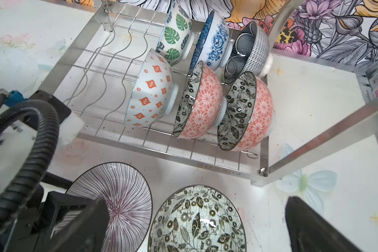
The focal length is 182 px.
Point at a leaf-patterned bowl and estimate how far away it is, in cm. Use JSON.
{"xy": [189, 229], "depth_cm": 24.9}
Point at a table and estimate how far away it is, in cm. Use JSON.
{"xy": [322, 100], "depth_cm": 41.2}
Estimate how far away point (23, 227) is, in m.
0.137
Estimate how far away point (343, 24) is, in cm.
42.2
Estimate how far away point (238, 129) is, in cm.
23.7
